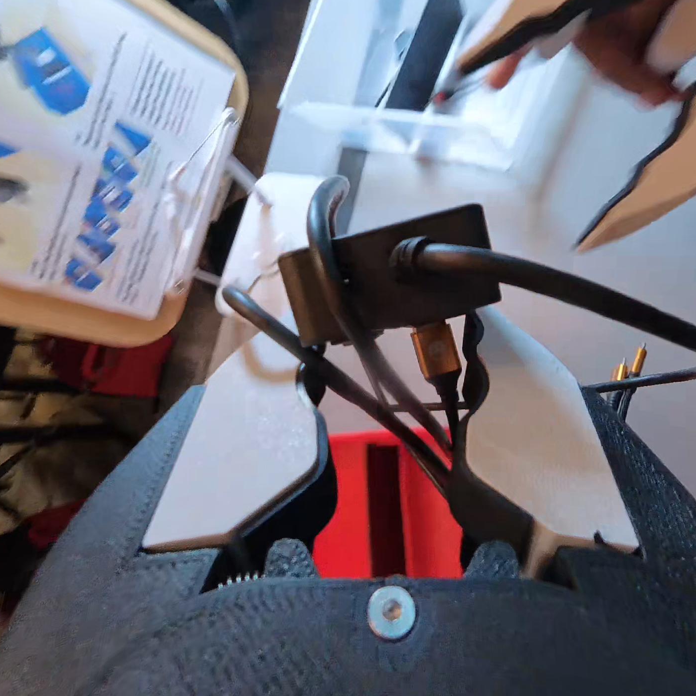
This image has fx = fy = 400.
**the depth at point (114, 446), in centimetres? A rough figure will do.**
208 centimetres

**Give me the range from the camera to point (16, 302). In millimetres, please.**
412 millimetres

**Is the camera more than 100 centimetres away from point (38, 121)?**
no

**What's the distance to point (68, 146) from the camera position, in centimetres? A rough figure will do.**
41 centimetres

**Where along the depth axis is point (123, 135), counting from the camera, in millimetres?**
422 millimetres

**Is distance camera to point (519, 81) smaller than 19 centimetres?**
no

